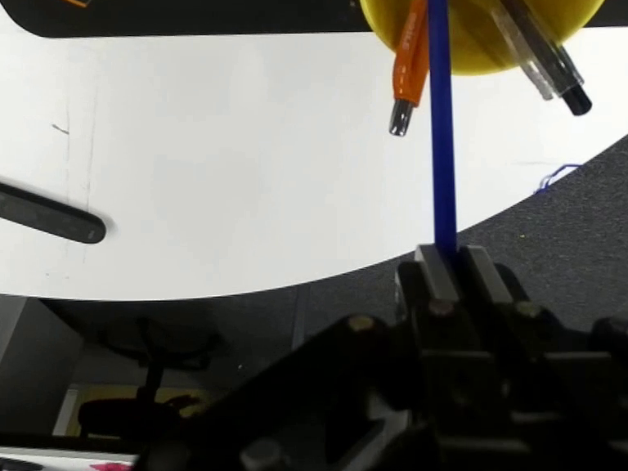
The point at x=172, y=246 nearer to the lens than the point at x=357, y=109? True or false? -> False.
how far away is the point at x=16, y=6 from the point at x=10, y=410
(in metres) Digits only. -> 2.555
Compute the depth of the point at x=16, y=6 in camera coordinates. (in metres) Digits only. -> 0.352
